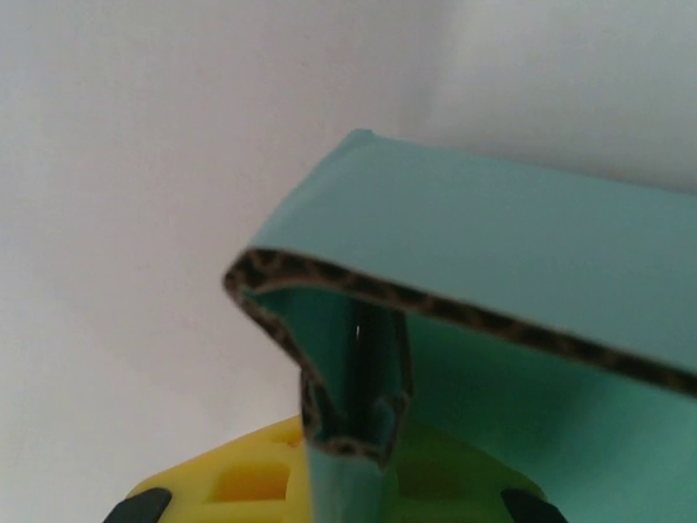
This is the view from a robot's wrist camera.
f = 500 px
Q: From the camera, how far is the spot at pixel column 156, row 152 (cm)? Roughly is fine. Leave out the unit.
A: 10
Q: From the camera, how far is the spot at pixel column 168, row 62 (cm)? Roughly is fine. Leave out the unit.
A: 9
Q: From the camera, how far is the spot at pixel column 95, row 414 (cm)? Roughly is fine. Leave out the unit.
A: 15
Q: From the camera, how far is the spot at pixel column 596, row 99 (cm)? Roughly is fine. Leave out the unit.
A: 6
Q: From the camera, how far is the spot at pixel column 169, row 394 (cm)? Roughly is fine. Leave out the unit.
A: 13
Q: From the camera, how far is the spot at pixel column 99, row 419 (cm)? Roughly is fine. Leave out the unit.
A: 15
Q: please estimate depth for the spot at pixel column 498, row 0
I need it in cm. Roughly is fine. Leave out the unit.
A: 6
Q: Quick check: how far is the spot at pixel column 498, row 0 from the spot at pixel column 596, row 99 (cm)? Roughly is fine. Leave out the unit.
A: 2
